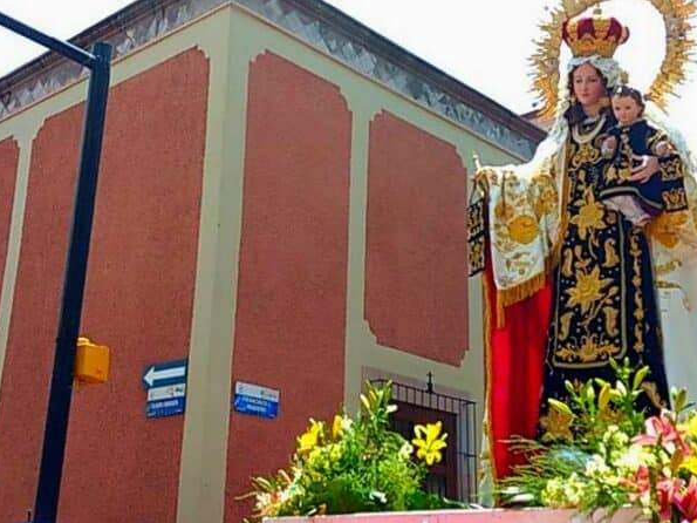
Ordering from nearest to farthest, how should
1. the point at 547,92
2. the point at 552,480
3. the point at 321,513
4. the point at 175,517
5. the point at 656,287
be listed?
1. the point at 552,480
2. the point at 321,513
3. the point at 656,287
4. the point at 547,92
5. the point at 175,517

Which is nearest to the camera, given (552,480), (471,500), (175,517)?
(552,480)

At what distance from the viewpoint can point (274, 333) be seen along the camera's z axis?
29.3 ft

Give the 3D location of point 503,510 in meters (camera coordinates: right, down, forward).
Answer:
(0.43, 0.70, 2.94)

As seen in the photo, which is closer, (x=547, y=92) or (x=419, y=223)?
(x=547, y=92)

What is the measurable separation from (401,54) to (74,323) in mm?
5521

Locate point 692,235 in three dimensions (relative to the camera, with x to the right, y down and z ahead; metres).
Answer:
(1.56, -0.12, 4.72)

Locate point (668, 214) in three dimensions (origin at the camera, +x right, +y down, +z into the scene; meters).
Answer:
(1.46, -0.22, 4.73)

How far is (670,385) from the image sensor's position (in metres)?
4.51

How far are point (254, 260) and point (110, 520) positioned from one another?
2457mm

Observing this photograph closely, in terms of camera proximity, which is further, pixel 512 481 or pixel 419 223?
pixel 419 223

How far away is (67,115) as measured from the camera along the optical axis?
1083 centimetres

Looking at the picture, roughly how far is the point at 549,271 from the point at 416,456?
1.29 m

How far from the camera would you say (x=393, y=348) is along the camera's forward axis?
10.1 m

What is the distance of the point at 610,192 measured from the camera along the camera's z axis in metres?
4.82

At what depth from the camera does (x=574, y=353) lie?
190 inches

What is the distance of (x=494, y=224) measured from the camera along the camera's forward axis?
5.06 metres

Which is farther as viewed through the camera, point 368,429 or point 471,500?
point 471,500

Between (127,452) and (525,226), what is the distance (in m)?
4.85

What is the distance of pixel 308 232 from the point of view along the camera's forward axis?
9500mm

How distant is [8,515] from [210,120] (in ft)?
13.8

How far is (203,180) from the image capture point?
8892mm

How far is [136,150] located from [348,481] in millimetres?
6665
